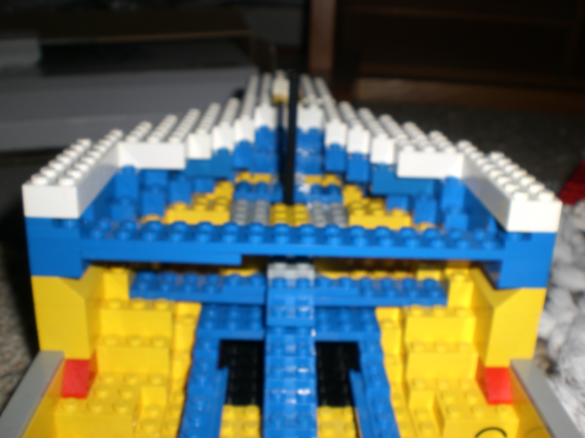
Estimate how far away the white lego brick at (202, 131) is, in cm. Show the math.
Opposite edges: (211, 103), (199, 159)
Actual span ≈ 2.5 cm
Span in pixels = √((211 - 199)² + (159 - 103)²) = 57 px
Focal length ≈ 640 px
Depth = focal length × actual span / span in pixels = 640 × 2.5 / 57 = 28.1 cm
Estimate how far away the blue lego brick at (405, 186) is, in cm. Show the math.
Opposite edges: (370, 179), (434, 181)
Actual span ≈ 2.6 cm
Span in pixels = √((434 - 370)² + (181 - 179)²) = 64 px
Depth = focal length × actual span / span in pixels = 640 × 2.6 / 64 = 26.0 cm
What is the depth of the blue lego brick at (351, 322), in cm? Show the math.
Opposite edges: (314, 326), (378, 327)
Actual span ≈ 2.3 cm
Span in pixels = √((378 - 314)² + (327 - 326)²) = 64 px
Depth = focal length × actual span / span in pixels = 640 × 2.3 / 64 = 23.0 cm
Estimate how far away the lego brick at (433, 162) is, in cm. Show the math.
Opposite edges: (396, 163), (462, 166)
Actual span ≈ 2.5 cm
Span in pixels = √((462 - 396)² + (166 - 163)²) = 66 px
Depth = focal length × actual span / span in pixels = 640 × 2.5 / 66 = 24.2 cm
